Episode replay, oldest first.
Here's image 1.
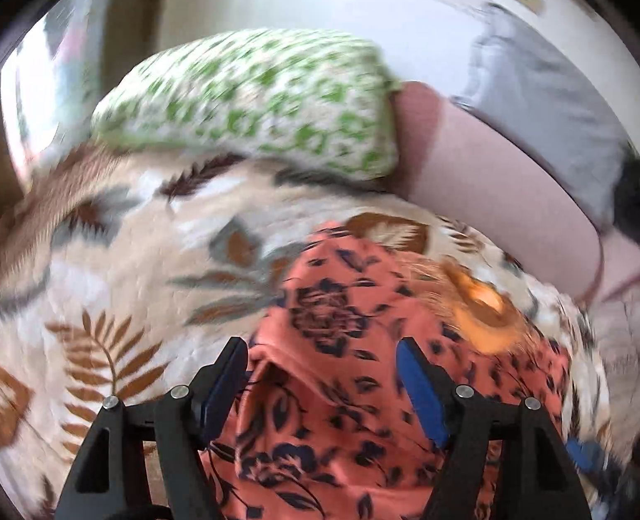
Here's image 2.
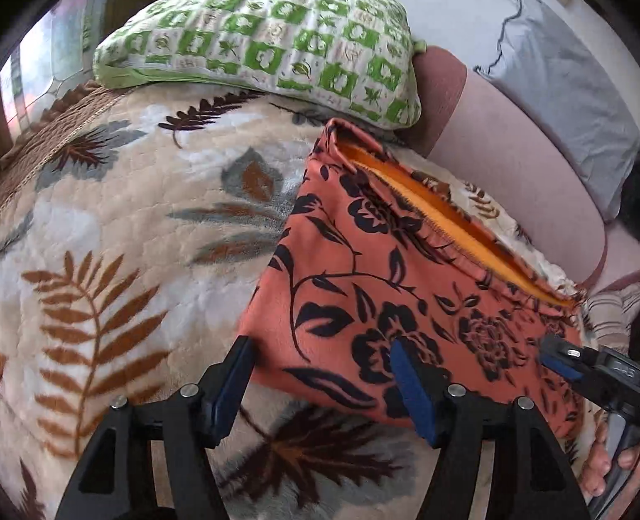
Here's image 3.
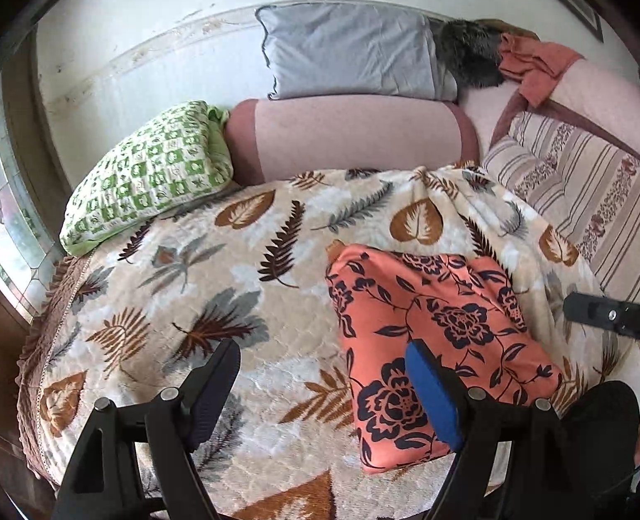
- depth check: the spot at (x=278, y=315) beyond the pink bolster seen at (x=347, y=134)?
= no
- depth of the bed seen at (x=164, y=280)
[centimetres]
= 38.7
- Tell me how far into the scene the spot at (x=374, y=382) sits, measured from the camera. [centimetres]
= 19.3
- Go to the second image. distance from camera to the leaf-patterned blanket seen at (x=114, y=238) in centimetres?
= 14.2
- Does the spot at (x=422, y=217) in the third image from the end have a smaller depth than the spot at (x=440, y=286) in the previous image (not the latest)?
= no
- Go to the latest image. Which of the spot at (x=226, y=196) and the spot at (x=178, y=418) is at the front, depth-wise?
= spot at (x=178, y=418)
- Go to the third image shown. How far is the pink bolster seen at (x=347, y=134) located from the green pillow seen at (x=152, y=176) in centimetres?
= 50.4
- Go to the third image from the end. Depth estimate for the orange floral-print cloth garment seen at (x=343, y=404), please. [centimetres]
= 16.4
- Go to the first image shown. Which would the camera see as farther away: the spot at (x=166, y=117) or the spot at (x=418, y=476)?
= spot at (x=166, y=117)
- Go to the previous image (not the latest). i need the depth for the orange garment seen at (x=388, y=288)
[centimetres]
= 17.0
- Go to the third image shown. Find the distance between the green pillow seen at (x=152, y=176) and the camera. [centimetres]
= 46.5
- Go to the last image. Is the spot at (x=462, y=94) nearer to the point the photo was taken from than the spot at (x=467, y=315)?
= no
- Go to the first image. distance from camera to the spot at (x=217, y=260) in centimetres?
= 23.5
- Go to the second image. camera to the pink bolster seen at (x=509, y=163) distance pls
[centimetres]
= 36.5
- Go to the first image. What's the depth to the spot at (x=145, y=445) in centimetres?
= 10.6
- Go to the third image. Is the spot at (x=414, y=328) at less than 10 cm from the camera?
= no
